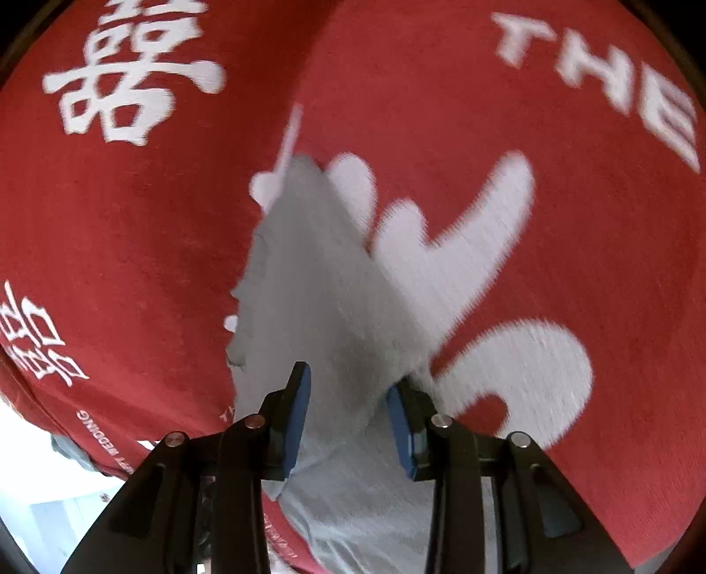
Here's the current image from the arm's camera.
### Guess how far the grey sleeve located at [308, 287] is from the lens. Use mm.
172

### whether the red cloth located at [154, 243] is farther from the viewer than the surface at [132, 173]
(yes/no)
yes

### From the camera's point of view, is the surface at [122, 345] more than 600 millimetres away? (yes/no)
no

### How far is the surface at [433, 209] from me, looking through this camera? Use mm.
106

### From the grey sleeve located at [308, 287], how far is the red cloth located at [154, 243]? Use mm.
189

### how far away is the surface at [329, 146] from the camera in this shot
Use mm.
159

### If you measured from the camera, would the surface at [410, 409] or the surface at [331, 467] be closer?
surface at [410, 409]

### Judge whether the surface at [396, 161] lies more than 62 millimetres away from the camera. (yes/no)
yes

